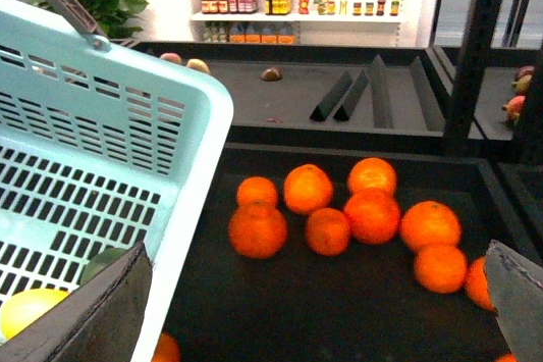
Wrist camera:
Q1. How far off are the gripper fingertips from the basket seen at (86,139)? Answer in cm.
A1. about 41.5 cm

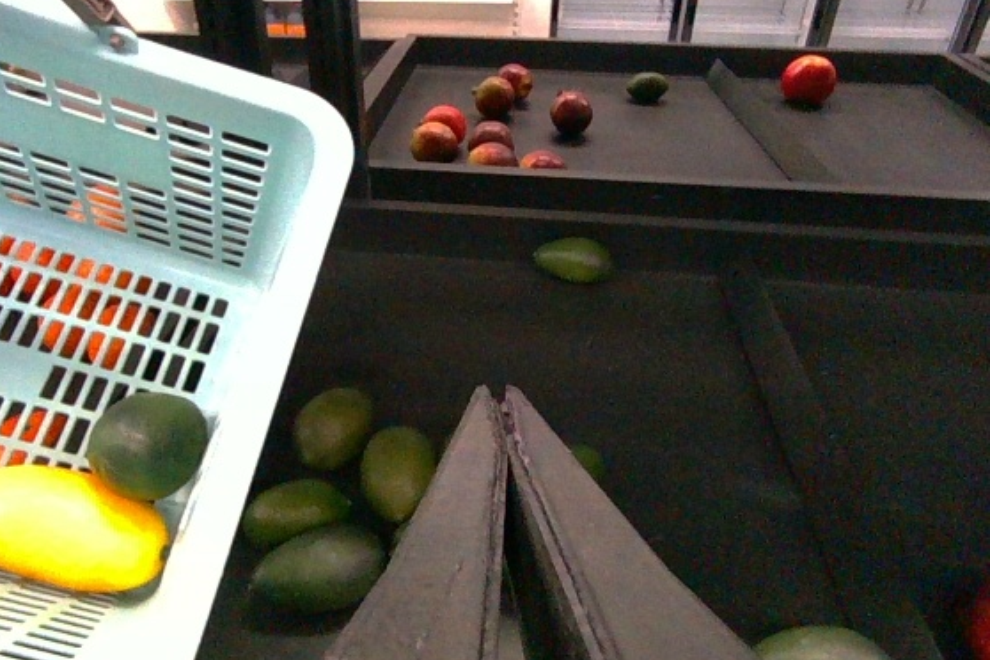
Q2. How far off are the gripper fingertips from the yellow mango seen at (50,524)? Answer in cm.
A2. about 35.1 cm

